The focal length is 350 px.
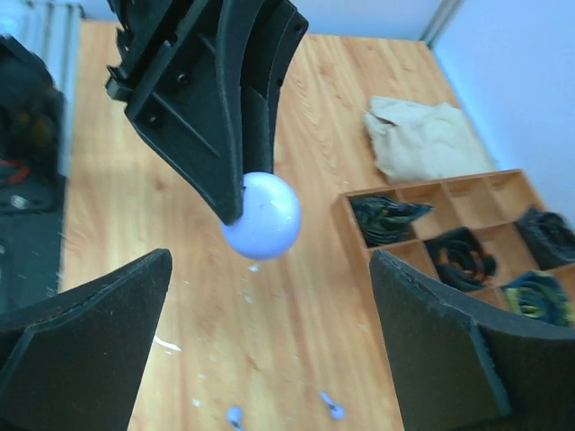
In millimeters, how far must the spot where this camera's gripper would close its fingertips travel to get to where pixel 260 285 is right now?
310

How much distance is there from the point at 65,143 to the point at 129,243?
18.2cm

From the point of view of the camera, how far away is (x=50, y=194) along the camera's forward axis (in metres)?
0.44

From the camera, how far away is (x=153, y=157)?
0.50 metres

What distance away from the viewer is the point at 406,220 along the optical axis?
0.44 meters

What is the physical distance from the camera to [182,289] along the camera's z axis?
1.395 feet

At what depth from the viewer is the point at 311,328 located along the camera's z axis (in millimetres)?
437

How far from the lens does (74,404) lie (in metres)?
0.08

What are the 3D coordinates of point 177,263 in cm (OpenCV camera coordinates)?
(-13.5, 6.3, 43.9)

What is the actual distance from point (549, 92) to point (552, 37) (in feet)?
0.28

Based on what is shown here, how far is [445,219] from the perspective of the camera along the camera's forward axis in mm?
537

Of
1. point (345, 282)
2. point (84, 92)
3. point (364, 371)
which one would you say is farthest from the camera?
point (84, 92)

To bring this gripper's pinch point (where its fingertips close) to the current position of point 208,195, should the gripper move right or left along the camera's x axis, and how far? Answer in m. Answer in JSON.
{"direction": "left", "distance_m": 0.035}

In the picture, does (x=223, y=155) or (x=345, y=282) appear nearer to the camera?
(x=223, y=155)

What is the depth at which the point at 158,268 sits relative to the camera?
13.5cm

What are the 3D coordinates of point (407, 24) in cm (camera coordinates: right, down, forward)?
(27.6, -42.5, 78.0)

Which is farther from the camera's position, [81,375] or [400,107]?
[400,107]

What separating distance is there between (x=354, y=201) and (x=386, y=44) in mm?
462

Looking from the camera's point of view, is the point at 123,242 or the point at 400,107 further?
the point at 400,107

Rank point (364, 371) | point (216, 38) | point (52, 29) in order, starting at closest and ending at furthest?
point (216, 38) → point (364, 371) → point (52, 29)

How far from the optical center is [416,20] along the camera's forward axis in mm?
773

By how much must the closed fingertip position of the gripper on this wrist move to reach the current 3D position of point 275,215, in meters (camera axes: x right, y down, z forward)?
(0.001, -0.019, 0.033)

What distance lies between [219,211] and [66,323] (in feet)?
0.38

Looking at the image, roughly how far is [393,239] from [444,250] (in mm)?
66

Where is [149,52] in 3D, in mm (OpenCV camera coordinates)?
(-70, -83, 180)

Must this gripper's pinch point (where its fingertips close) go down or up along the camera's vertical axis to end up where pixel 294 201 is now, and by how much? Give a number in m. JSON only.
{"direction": "up", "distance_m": 0.026}

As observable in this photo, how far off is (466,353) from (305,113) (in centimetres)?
57.3
